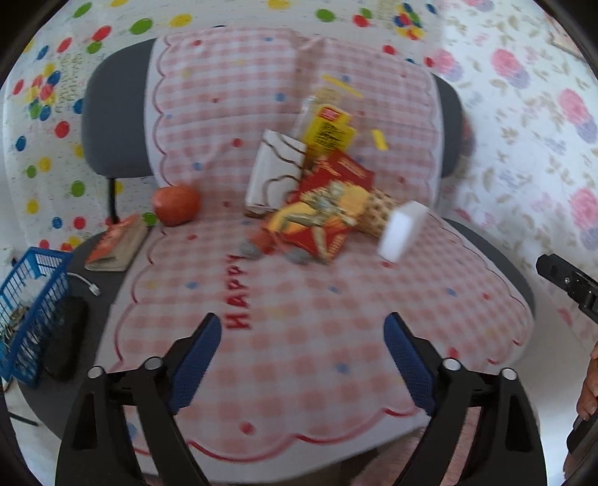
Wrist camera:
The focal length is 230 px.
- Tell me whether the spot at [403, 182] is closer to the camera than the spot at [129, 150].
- no
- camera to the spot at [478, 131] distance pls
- 487 mm
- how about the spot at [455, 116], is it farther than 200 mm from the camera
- yes
